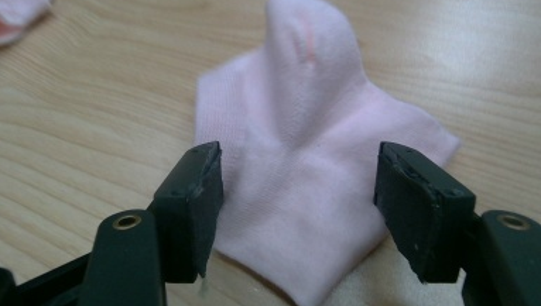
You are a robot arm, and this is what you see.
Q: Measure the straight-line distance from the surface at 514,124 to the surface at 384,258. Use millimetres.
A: 80
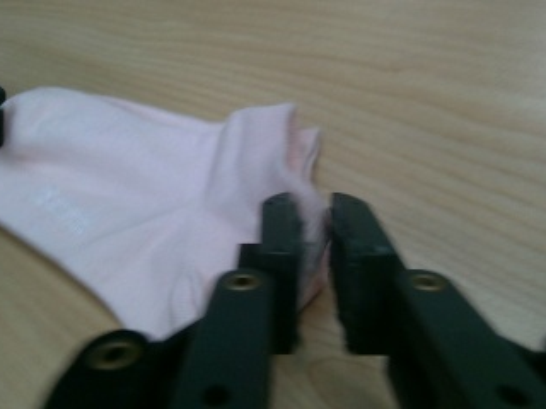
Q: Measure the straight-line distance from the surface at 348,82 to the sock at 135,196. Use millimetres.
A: 109
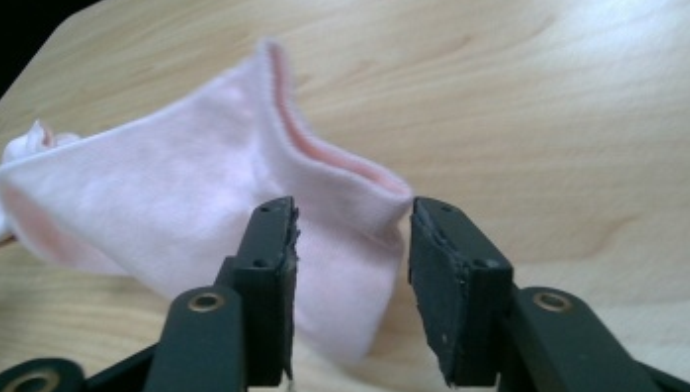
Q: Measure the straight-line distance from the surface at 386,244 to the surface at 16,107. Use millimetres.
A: 500
